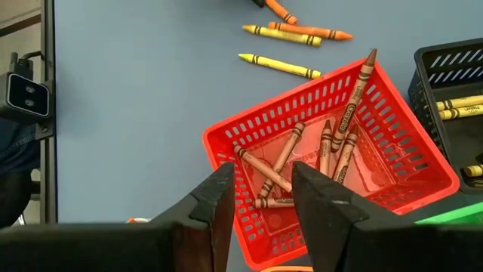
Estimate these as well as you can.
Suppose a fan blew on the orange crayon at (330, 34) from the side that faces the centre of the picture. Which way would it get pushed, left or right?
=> right
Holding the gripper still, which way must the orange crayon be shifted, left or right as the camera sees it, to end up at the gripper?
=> left
